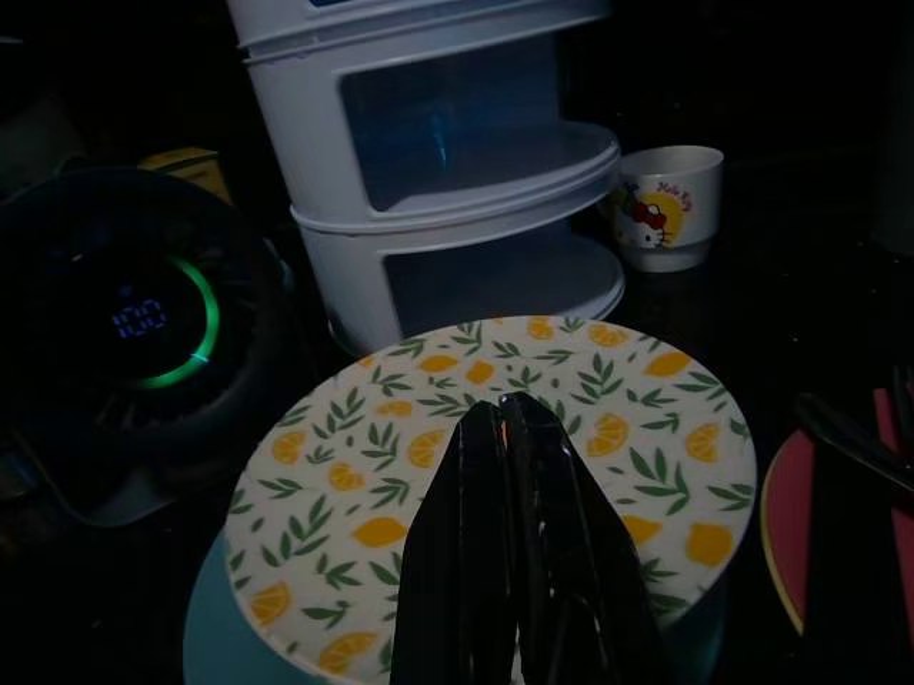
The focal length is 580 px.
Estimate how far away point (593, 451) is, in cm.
21.3
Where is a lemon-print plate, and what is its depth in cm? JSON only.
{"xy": [334, 484], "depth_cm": 23.0}
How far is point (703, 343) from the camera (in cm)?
37.7
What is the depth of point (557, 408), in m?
0.24
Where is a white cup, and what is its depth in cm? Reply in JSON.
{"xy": [664, 199], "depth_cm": 43.1}
